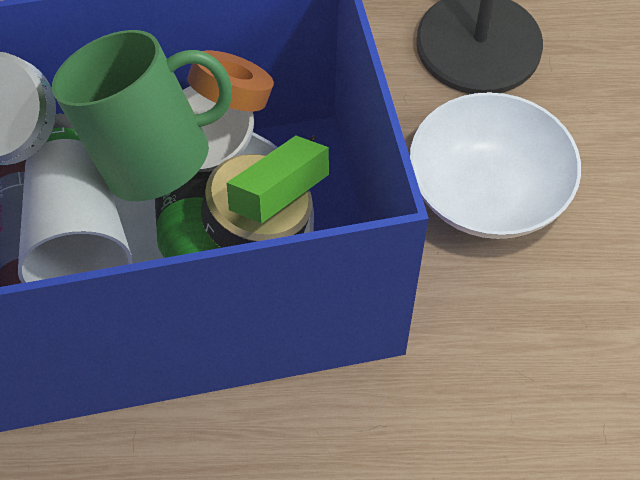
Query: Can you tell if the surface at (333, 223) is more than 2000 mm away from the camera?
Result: No
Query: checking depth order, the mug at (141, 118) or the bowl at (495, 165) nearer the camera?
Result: The mug
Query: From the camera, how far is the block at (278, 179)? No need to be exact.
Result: 961 mm
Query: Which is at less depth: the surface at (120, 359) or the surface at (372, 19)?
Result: The surface at (120, 359)
